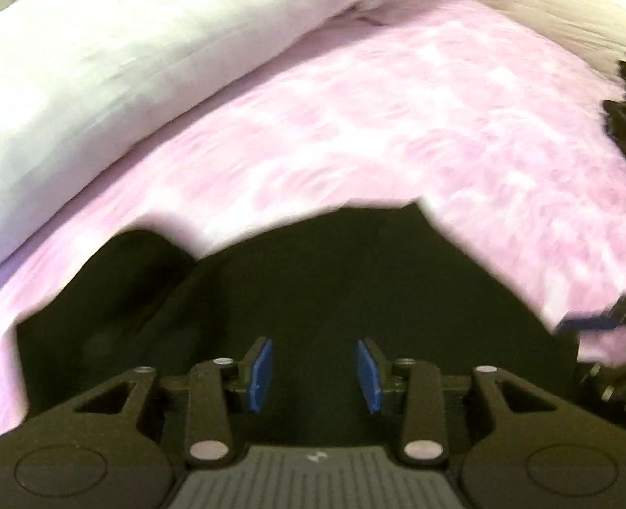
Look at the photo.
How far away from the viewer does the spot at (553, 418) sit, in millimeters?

61mm

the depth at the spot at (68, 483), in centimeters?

4.4cm

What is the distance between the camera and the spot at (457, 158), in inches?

13.2in

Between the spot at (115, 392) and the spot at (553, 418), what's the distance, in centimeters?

10.8cm

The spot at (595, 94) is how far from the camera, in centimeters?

48.3cm

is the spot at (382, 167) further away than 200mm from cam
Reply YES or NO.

YES

